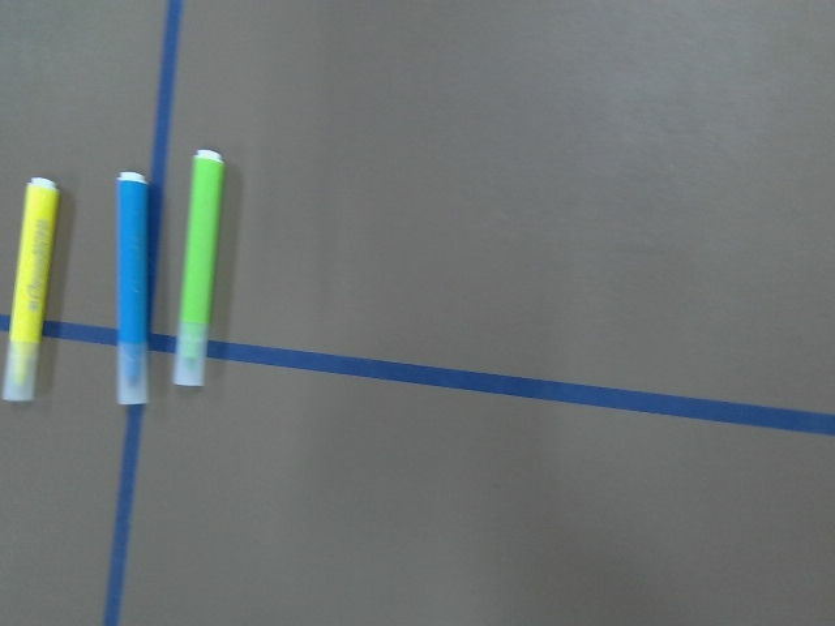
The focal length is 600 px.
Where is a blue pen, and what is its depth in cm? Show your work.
Location: (132, 185)
Opposite edges: (132, 172), (133, 403)
Size in pixels = √((133 − 132)² + (403 − 172)²) = 231 px
Physical size ≈ 13.3 cm
Depth = focal length × physical size / size in pixels = 600 × 13.3 / 231 = 34.5 cm
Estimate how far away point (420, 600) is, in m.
0.320
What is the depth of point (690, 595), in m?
0.297
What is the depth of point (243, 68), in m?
0.353
